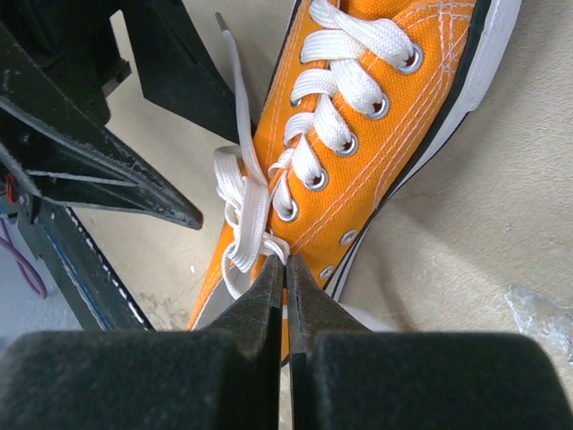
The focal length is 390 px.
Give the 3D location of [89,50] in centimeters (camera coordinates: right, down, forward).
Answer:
(-10.0, -8.4, 19.8)

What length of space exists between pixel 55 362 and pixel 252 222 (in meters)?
0.114

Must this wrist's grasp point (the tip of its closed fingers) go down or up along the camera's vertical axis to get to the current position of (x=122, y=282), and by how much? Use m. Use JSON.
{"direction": "down", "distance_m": 0.048}

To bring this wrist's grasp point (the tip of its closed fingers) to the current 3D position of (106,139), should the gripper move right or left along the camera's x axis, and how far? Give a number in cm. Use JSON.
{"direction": "left", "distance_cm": 7.0}

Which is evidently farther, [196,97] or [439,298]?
[196,97]

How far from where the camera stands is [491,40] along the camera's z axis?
124 millimetres

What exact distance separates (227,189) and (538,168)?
120 millimetres

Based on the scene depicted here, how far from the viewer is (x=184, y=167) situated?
0.922ft

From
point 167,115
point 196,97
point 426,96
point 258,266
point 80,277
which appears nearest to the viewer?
point 426,96

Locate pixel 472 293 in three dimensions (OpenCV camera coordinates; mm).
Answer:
(81, 34, 168)

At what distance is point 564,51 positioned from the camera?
0.438 ft

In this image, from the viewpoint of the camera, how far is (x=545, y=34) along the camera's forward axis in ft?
0.446

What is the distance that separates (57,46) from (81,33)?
0.014m

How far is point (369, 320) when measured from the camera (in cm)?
20.3

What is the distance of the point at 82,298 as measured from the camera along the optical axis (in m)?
0.428

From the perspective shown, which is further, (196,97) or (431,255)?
(196,97)

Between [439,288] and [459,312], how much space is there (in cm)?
1.3

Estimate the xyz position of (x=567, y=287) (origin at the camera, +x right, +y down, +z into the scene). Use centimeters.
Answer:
(10.7, 2.7, 14.5)

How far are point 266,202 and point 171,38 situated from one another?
93 millimetres

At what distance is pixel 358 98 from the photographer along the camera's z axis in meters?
0.130

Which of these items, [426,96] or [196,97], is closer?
[426,96]

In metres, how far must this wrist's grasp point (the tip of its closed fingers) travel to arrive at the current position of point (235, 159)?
0.052

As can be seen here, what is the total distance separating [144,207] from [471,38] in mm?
147

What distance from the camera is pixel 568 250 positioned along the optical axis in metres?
0.142

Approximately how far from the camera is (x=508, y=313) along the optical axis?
16.0 centimetres

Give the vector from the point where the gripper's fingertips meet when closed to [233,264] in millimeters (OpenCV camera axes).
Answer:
(-20, 2, 3)

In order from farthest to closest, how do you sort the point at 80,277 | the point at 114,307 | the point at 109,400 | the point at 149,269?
the point at 80,277 → the point at 114,307 → the point at 149,269 → the point at 109,400
